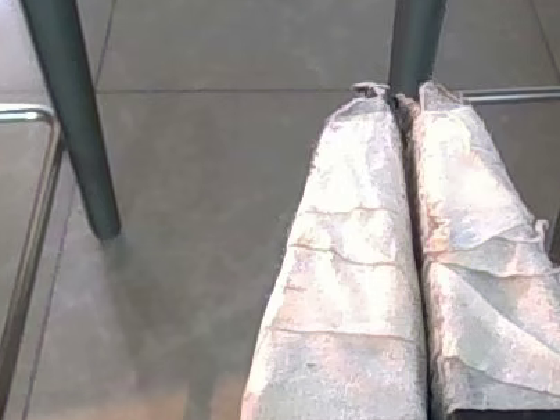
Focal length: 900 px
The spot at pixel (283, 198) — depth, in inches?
40.0 inches or so.
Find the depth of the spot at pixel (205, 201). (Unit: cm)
101.0 centimetres.
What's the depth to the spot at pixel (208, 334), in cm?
88.9 centimetres, roughly.
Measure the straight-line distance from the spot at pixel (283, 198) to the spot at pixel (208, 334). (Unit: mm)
Roughly 198 millimetres.
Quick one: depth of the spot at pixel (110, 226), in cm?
95.7 centimetres.
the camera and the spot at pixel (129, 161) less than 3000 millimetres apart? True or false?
true
